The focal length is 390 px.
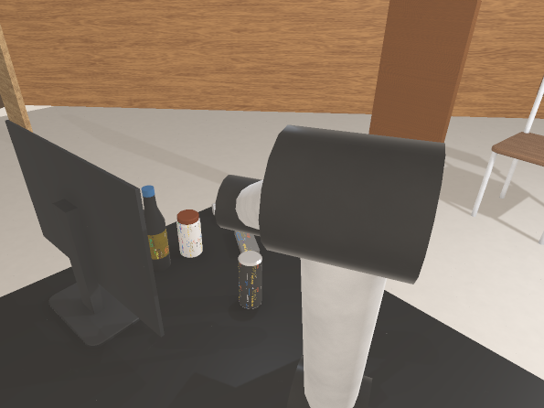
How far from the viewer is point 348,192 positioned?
0.787 ft

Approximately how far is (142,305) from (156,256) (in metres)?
0.279

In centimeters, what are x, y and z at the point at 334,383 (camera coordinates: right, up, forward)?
(6.8, -20.0, 43.7)

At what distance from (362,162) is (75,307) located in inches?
33.44

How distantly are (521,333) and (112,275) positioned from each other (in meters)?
1.744

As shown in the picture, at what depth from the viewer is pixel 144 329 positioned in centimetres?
83.5

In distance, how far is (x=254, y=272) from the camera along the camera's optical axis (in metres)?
0.847

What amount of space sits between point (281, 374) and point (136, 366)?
0.286 metres

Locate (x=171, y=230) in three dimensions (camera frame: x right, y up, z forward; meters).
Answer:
(-0.308, -0.084, 1.173)

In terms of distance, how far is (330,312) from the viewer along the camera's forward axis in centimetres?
33.1

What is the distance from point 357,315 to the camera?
33.2 centimetres

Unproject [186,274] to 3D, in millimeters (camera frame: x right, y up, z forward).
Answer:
(-224, -185, 1000)

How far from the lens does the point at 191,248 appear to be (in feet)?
3.411

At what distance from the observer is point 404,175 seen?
0.235 meters

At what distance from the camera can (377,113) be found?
82.44 inches

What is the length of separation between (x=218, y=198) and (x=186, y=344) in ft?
1.183

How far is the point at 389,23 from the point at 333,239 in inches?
75.51

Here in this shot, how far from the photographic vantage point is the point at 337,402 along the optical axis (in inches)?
18.96
